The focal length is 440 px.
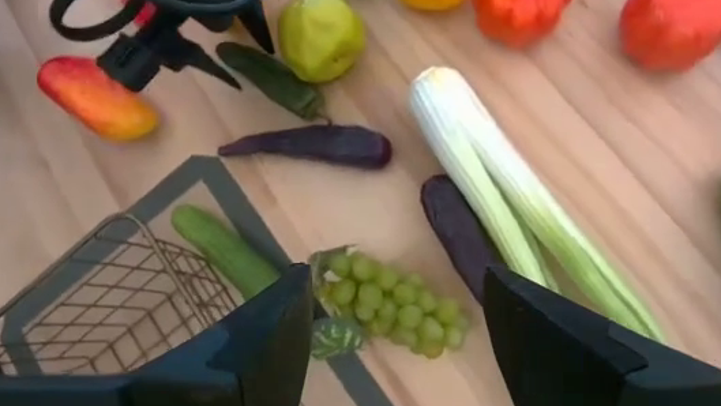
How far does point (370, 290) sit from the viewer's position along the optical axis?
329mm

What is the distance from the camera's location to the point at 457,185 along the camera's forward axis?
35.7cm

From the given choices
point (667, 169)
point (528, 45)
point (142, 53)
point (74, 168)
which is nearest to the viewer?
point (142, 53)

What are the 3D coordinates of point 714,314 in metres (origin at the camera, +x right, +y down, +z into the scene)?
(0.269, 0.084, 0.329)

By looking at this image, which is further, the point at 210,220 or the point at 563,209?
the point at 210,220

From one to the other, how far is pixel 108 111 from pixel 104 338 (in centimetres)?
21.9

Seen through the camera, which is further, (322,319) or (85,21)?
(85,21)

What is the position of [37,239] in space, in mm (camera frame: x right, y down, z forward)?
(-338, 38, 462)

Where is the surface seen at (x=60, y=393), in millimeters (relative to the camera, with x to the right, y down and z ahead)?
(-24, 15, 35)

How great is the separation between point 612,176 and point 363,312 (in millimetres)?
231

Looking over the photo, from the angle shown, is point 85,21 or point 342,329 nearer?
point 342,329

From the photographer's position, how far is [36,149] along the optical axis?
48.0 centimetres

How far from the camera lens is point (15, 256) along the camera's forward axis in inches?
18.26

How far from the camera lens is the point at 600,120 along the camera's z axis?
367 millimetres

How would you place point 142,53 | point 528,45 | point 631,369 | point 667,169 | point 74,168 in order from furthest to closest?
point 74,168 > point 528,45 > point 667,169 > point 142,53 > point 631,369

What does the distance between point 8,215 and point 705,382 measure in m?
0.595

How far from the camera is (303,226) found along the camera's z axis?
0.404 meters

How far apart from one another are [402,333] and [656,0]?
30.8 centimetres

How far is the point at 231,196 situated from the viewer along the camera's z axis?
42.3 centimetres

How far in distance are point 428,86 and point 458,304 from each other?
0.179 meters

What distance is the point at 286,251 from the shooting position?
403 mm

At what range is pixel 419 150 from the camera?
0.394 metres

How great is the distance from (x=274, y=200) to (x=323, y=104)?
102mm
